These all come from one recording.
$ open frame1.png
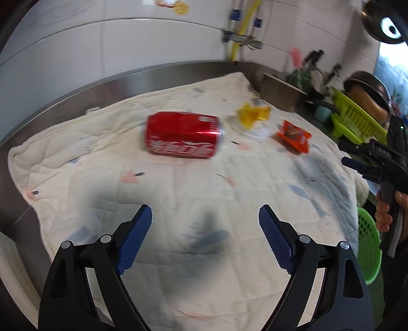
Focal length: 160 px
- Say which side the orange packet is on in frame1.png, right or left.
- right
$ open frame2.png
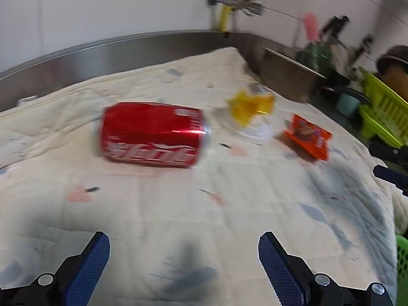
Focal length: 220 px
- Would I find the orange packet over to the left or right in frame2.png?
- right
